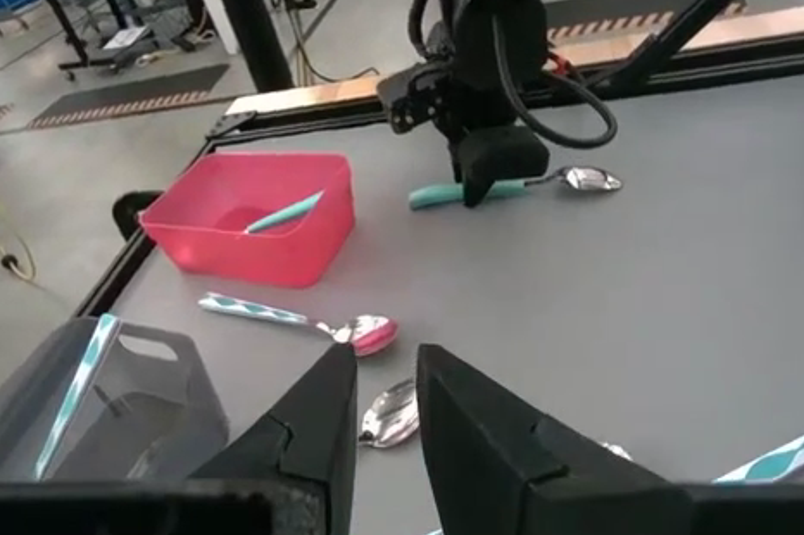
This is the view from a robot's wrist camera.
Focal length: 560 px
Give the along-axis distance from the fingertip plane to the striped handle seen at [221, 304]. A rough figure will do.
roughly 0.37m
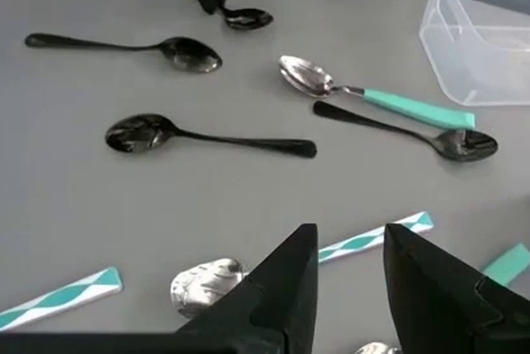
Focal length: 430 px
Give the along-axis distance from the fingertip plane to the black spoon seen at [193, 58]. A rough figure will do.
roughly 0.31m
